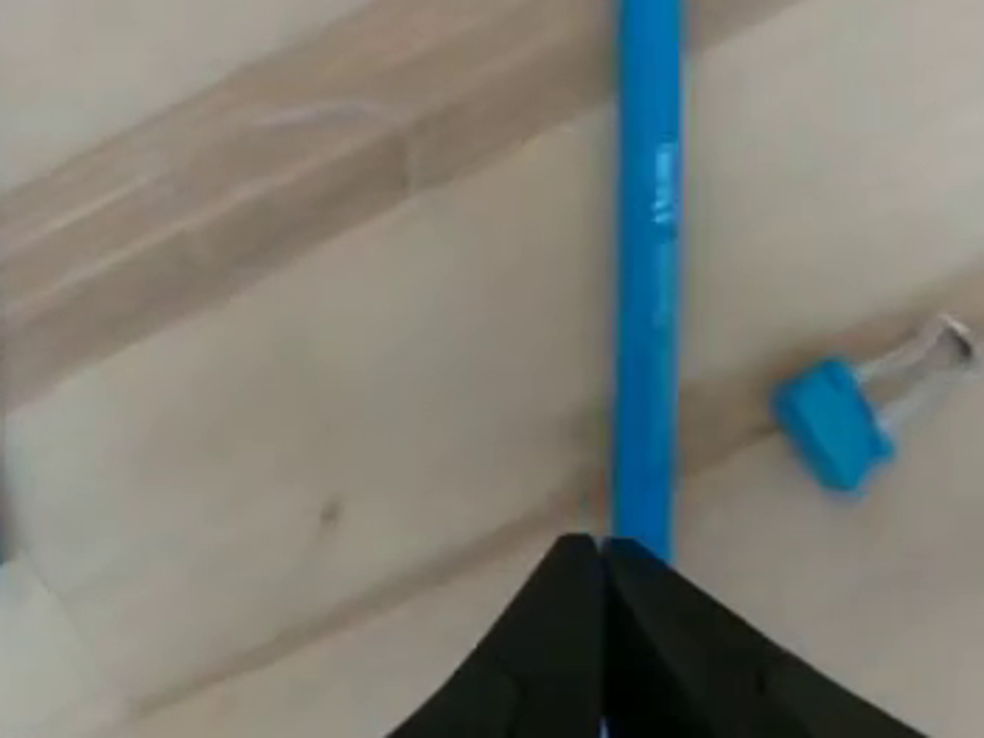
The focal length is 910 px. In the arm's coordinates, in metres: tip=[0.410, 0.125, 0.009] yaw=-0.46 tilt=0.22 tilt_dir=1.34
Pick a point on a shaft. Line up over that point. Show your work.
Shaft: at (637, 514)
Spot straight below the gripper: (588, 546)
Gap right in the picture ≈ 0.006 m
Gap up in the picture ≈ 0.006 m
Picture right, in the arm's axes = (cos(yaw), sin(yaw)) = (cos(-0.46), sin(-0.46)) = (0.896, -0.444)
Picture up, in the arm's axes = (-sin(yaw), cos(yaw)) = (0.444, 0.896)
Move = gap right × picture right + gap up × picture up = 0.006 × (0.896, -0.444) + 0.006 × (0.444, 0.896) = (0.008, 0.003) m
New position = tip + move = (0.410, 0.125) + (0.008, 0.003) = (0.418, 0.128) m
Distance to move = √(0.008² + 0.003²) = 0.009 m
Lined up before moving (within 0.02 m)? 0.009 < 0.02, so yes
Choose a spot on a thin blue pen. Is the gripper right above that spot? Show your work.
Thin blue pen: at (646, 242)
Spot straight below the gripper: (588, 546)
Gap right in the picture ≈ 0.006 m
Gap up in the picture ≈ 0.040 m
Picture right, in the arm's axes = (cos(yaw), sin(yaw)) = (cos(-0.46), sin(-0.46)) = (0.896, -0.444)
Picture up, in the arm's axes = (-sin(yaw), cos(yaw)) = (0.444, 0.896)
Move = gap right × picture right + gap up × picture up = 0.006 × (0.896, -0.444) + 0.040 × (0.444, 0.896) = (0.023, 0.033) m
New position = tip + move = (0.410, 0.125) + (0.023, 0.033) = (0.433, 0.158) m
Distance to move = √(0.023² + 0.033²) = 0.040 m
Lined up (within 0.02 m)? 0.040 ≥ 0.02, so no
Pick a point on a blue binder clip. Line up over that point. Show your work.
Blue binder clip: at (834, 425)
Spot straight below the gripper: (588, 546)
Gap right in the picture ≈ 0.029 m
Gap up in the picture ≈ 0.018 m
Picture right, in the arm's axes = (cos(yaw), sin(yaw)) = (cos(-0.46), sin(-0.46)) = (0.896, -0.444)
Picture up, in the arm's axes = (-sin(yaw), cos(yaw)) = (0.444, 0.896)
Move = gap right × picture right + gap up × picture up = 0.029 × (0.896, -0.444) + 0.018 × (0.444, 0.896) = (0.034, 0.003) m
New position = tip + move = (0.410, 0.125) + (0.034, 0.003) = (0.444, 0.128) m
Distance to move = √(0.034² + 0.003²) = 0.034 m
Lined up before moving (within 0.02 m)? 0.034 ≥ 0.02, so no
